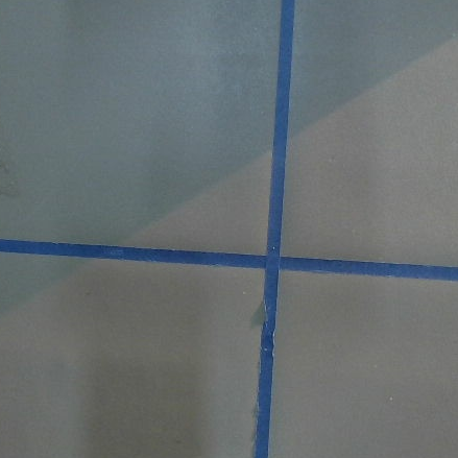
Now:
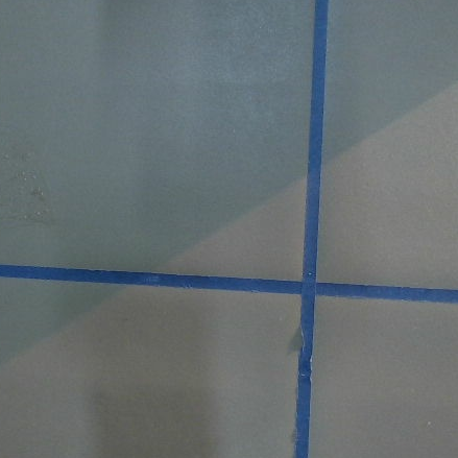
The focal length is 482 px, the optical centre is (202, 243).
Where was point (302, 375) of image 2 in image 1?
[264, 349]
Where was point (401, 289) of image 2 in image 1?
[365, 264]
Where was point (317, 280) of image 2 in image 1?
[281, 254]
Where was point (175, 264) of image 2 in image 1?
[139, 237]
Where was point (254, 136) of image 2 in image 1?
[219, 109]
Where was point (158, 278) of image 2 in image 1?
[121, 251]
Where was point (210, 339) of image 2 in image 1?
[173, 313]
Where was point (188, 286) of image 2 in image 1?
[152, 259]
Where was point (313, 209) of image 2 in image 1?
[278, 182]
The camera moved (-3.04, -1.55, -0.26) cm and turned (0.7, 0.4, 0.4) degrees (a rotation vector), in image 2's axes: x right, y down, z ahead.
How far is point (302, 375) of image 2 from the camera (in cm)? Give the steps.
Match in image 1: (264, 349)
Lens distortion: small
Without the rotation = (264, 349) rotated by (-0.7, -0.4, -0.4) degrees = (262, 355)
Parallax in x = 262 - 302 = -40 px
Pixels from centre = 262 - 202 = 60 px
Depth = (focal length × move right - pixels from centre × move ahead) / parallax = (482 × (-3.04) - 60 × (-0.26)) / (-40) = (-1465.28 - (-15.6)) / (-40) = -1449.68 / (-40) = 36.2 cm
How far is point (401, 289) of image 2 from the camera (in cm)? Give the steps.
Match in image 1: (365, 264)
Lens distortion: small
Without the rotation = (365, 264) rotated by (-0.7, -0.4, -0.4) degrees = (362, 269)
Parallax in x = 362 - 401 = -39 px
Pixels from centre = 362 - 202 = 160 px
Depth = (focal length × move right - pixels from centre × move ahead) / parallax = (482 × (-3.04) - 160 × (-0.26)) / (-39) = (-1465.28 - (-41.6)) / (-39) = -1423.68 / (-39) = 36.5 cm
